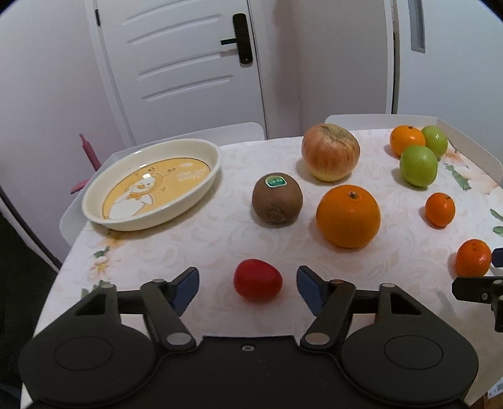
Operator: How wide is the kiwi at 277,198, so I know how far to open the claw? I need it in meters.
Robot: 0.048 m
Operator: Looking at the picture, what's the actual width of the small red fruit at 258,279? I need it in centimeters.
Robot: 3.5 cm
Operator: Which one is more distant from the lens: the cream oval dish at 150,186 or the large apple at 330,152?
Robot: the cream oval dish
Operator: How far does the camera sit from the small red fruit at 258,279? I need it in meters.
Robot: 0.157 m
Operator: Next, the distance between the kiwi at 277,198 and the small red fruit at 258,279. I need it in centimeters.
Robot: 8.1 cm
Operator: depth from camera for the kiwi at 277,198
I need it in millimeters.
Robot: 208 mm
